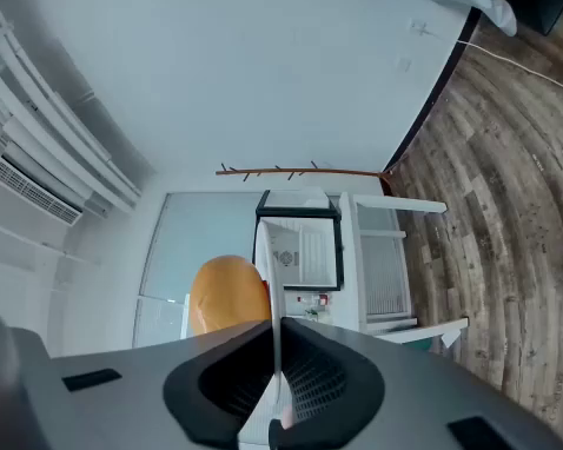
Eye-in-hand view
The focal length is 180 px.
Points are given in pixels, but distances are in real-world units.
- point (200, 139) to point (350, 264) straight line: 1.507 m.
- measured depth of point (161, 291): 1.284 m.
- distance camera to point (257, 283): 0.121 m.
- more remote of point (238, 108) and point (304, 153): Point (304, 153).
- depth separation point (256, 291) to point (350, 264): 0.691 m.
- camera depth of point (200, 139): 1.392 m.
